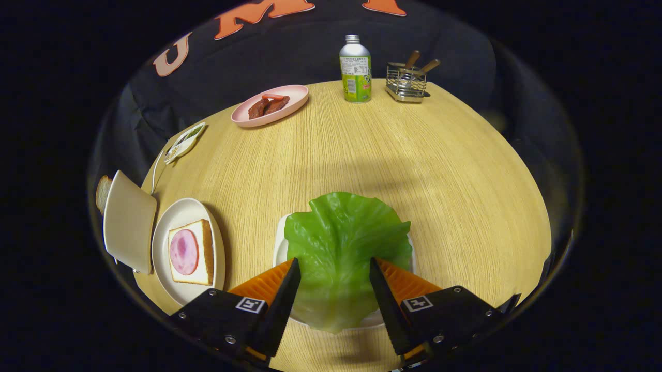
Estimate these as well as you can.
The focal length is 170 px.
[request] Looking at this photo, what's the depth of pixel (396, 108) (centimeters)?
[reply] 29.1 cm
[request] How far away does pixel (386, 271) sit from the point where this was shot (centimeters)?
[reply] 11.6 cm
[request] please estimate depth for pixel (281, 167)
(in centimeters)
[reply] 24.5 cm
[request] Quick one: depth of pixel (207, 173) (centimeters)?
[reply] 26.9 cm
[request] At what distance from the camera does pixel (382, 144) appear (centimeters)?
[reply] 24.2 cm
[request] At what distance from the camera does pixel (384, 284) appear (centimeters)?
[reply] 9.7 cm
